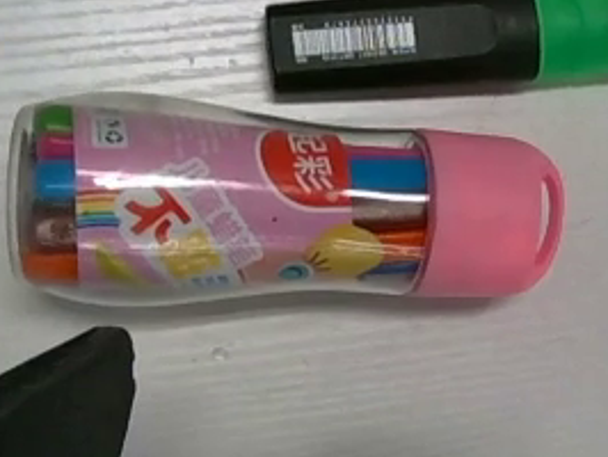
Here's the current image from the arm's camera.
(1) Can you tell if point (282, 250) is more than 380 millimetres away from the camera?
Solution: no
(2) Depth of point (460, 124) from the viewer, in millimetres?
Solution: 253 millimetres
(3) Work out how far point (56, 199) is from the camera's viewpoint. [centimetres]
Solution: 20.3 centimetres
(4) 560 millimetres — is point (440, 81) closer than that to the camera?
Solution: yes
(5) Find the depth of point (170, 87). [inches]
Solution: 9.6 inches
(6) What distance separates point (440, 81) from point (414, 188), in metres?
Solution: 0.041 metres
